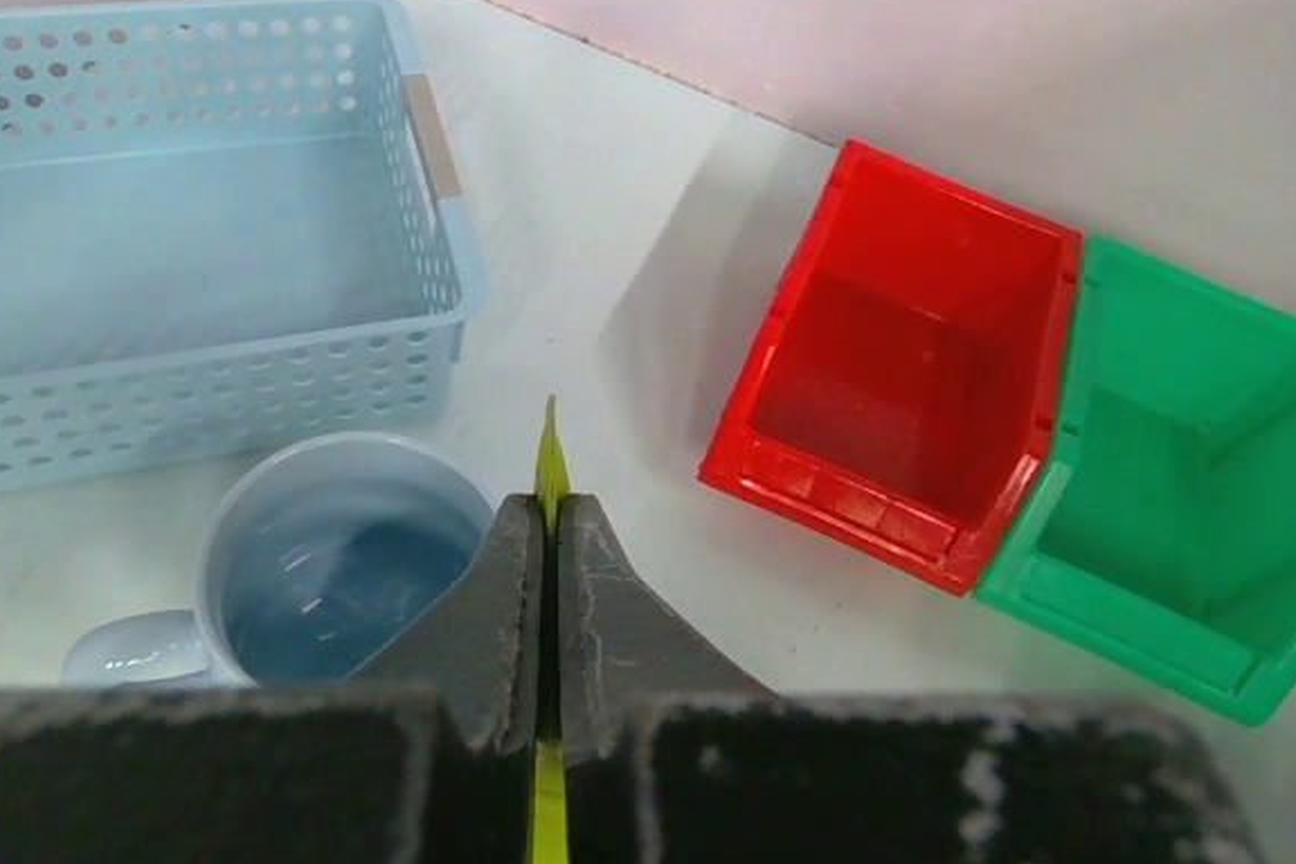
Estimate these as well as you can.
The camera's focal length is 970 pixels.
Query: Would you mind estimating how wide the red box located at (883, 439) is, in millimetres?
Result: about 121 mm
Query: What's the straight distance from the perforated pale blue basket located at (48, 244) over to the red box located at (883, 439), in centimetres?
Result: about 41.0 cm
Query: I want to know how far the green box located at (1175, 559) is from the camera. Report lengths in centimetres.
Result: about 44.7 cm
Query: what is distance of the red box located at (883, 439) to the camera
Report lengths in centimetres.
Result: about 46.3 cm
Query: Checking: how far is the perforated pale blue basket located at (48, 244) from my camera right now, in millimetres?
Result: about 460 mm
